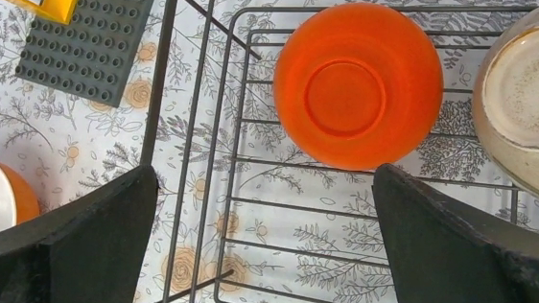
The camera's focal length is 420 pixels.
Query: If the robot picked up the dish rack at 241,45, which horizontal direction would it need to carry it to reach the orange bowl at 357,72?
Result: Right.
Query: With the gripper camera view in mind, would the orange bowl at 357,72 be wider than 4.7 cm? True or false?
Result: True.
